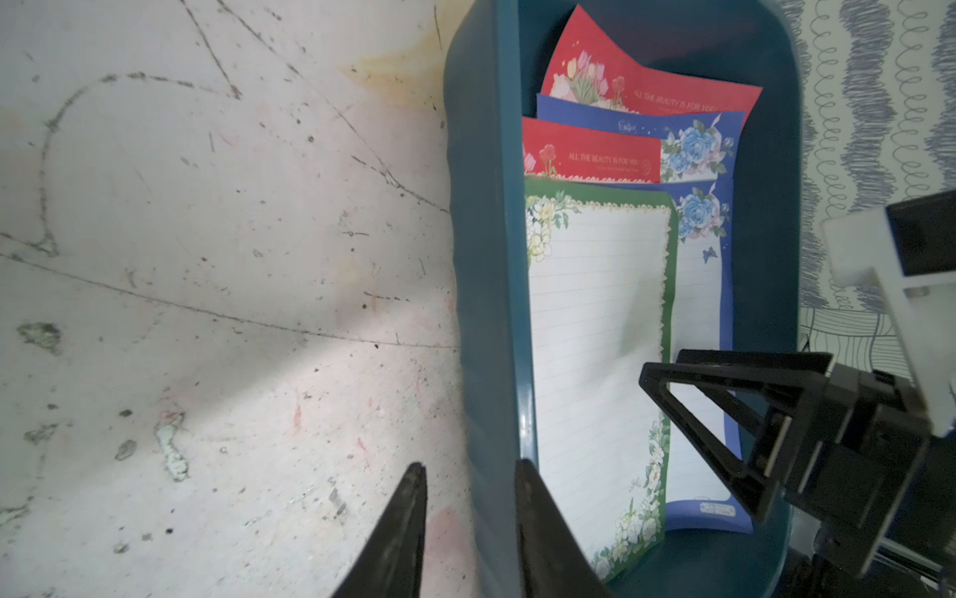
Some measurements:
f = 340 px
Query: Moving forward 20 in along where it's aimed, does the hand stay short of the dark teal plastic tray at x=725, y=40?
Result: No.
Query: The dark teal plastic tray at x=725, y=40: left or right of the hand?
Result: Right.
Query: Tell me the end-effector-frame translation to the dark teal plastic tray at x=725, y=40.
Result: 6.2 in right; 4.9 in up; 7.4 in forward.
